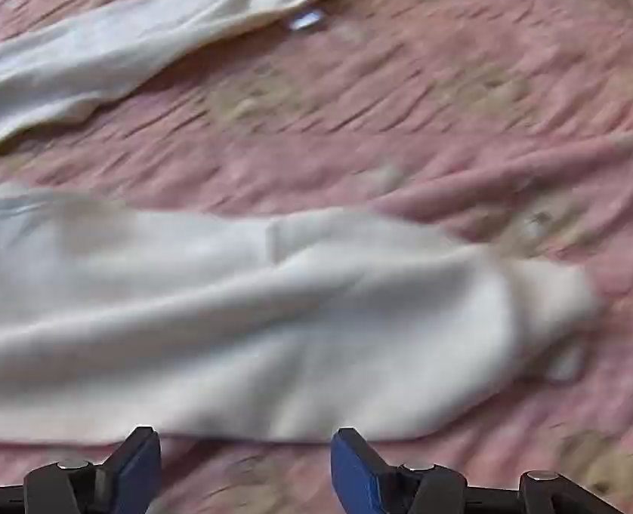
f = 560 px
The spot at (x=247, y=138) or the spot at (x=163, y=10): which one is farther away from the camera?
Options: the spot at (x=247, y=138) | the spot at (x=163, y=10)
=> the spot at (x=163, y=10)
How far from the camera would you say the spot at (x=436, y=264) is?
Options: 13.9 cm | 9.1 cm | 32.5 cm | 21.3 cm
=> 21.3 cm
Is it the pink teddy-bear quilt at pixel (x=499, y=86) or the spot at (x=68, y=4) that's closer to the camera?
Options: the spot at (x=68, y=4) | the pink teddy-bear quilt at pixel (x=499, y=86)
=> the pink teddy-bear quilt at pixel (x=499, y=86)
